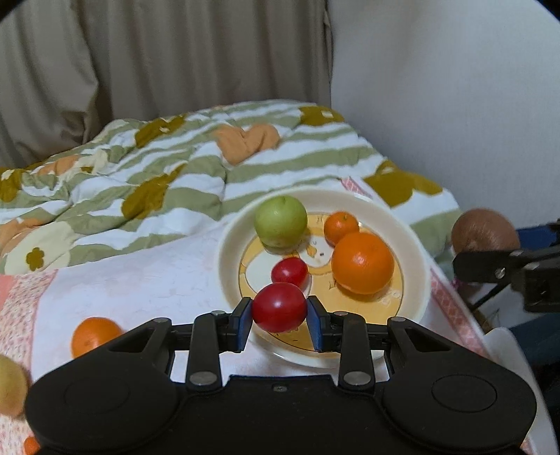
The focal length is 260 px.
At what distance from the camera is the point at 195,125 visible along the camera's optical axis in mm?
887

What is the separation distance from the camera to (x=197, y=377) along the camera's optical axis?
0.203ft

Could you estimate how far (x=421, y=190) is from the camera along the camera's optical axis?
1.556 feet

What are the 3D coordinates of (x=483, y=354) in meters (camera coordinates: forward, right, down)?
(0.177, 0.193, 0.105)

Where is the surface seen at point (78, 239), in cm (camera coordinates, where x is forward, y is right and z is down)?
(52.8, -52.1, -1.3)

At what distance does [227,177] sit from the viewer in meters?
0.691

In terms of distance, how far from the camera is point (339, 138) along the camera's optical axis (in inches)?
30.80

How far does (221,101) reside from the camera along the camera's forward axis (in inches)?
45.28

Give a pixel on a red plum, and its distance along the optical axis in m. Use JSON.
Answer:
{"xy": [279, 307], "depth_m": 0.139}

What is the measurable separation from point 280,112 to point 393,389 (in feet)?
3.399

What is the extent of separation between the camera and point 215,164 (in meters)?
0.662

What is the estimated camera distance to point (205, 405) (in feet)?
0.170

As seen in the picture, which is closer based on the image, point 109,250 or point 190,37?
point 109,250

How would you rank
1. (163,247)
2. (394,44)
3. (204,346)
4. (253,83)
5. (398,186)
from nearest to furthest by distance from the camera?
(204,346)
(163,247)
(398,186)
(394,44)
(253,83)

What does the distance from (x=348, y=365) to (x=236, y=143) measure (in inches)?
30.16

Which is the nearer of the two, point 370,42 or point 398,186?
point 398,186

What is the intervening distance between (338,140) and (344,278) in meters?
0.679

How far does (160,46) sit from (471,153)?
1.284m
